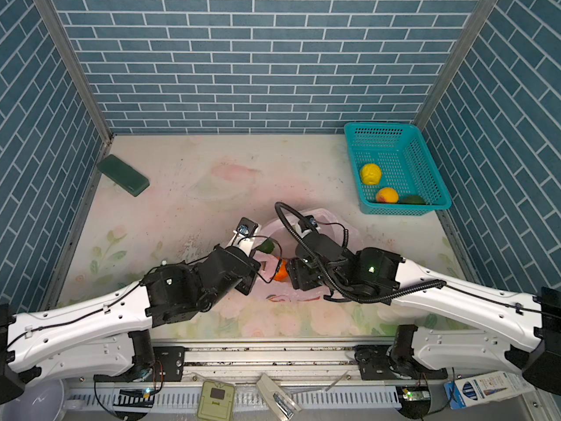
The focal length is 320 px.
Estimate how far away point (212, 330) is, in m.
0.802
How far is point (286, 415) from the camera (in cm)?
67.1
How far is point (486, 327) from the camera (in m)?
0.456
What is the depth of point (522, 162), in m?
0.782
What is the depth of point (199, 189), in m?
1.086
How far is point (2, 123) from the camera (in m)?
0.745
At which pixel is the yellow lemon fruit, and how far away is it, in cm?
(371, 173), 105.5 cm
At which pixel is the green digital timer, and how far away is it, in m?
(217, 400), 0.691 m
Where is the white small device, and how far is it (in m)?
(280, 402), 0.688 m
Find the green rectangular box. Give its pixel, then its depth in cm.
(133, 181), 110.1 cm
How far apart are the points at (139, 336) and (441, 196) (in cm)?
89.2
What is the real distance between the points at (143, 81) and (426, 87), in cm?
98.1
